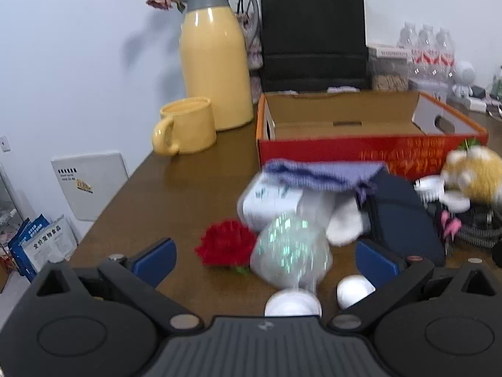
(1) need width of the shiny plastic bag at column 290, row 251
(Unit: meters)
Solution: 0.06
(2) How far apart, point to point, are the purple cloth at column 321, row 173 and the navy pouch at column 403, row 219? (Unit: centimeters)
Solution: 9
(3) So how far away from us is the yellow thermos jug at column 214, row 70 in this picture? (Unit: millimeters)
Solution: 494
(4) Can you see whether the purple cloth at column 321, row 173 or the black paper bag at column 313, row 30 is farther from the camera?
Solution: black paper bag
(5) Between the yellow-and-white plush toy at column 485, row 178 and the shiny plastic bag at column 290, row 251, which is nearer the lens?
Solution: shiny plastic bag
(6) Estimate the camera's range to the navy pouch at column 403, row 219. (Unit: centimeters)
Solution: 23
